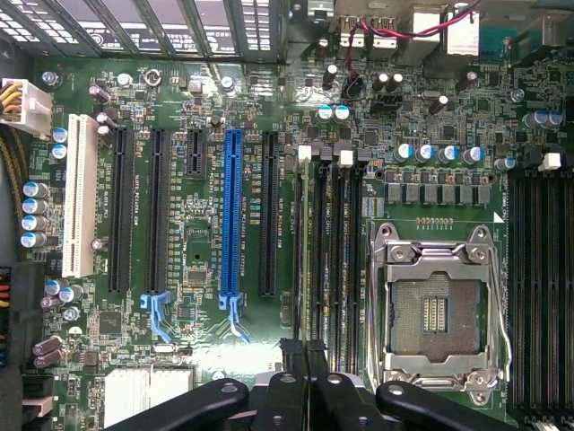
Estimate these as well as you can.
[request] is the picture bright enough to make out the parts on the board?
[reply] yes, it's well lit and the slots and components are easy to make out.
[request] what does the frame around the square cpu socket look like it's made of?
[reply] silver metal
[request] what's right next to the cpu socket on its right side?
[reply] a row of black memory slots
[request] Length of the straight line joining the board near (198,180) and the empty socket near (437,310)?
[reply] 0.154 m.
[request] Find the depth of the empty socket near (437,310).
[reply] 0.199 m.
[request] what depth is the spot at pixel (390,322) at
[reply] 0.198 m.
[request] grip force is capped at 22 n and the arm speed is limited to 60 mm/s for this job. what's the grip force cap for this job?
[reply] the grip force is capped at 22 n.
